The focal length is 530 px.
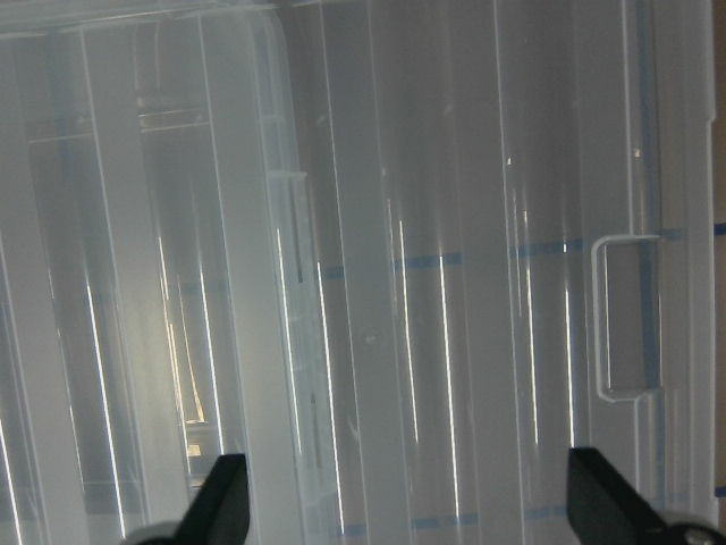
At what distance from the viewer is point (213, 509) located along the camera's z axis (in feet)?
0.387

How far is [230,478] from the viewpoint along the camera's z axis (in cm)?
13.1

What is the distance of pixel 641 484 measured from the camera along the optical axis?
469 millimetres

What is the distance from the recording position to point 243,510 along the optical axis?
0.458 ft

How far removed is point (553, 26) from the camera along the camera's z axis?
1.412 ft

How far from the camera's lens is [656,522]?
0.112 metres
